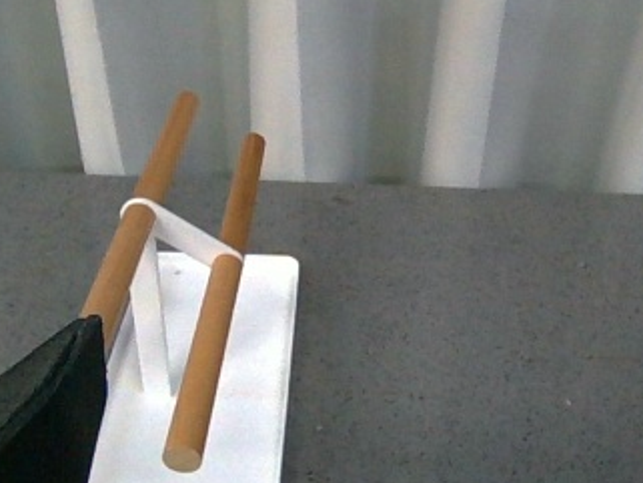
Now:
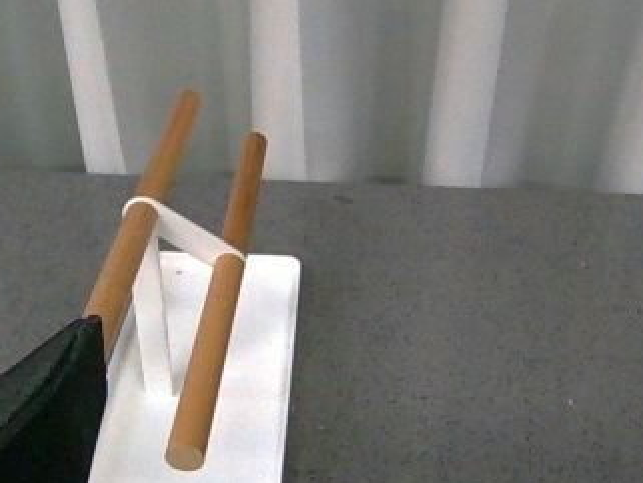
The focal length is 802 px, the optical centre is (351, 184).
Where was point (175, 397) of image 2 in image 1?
[172, 398]
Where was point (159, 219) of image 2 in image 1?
[156, 220]
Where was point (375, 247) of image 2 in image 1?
[373, 247]
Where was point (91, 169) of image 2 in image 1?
[89, 170]
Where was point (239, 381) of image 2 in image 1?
[237, 382]
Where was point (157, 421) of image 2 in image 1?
[155, 422]
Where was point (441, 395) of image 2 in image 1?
[439, 396]
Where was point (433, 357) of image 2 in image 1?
[431, 358]
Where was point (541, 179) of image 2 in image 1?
[540, 179]
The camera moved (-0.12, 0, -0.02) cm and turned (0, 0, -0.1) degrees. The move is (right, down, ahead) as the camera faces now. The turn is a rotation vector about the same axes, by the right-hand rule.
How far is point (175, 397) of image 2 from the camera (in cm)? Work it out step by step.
Same point in image 1: (172, 398)
Lens distortion: small
With the camera's turn undone = (172, 398) rotated by (0, 0, 0.1) degrees = (172, 398)
Parallax in x = 172 − 175 = -3 px, too small to triangulate
Estimated depth ≈ 46.3 cm
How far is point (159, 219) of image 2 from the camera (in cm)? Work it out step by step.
Same point in image 1: (156, 220)
Lens distortion: small
With the camera's turn undone = (156, 220) rotated by (0, 0, 0.1) degrees = (156, 220)
Parallax in x = 156 − 159 = -3 px, too small to triangulate
Estimated depth ≈ 38.5 cm
